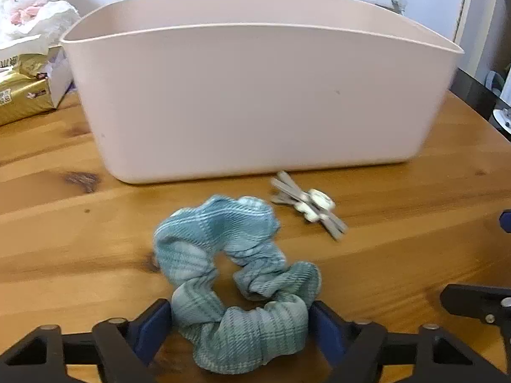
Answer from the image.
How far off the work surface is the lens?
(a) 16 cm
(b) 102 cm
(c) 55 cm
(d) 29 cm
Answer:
a
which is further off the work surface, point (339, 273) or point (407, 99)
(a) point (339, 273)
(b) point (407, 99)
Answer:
b
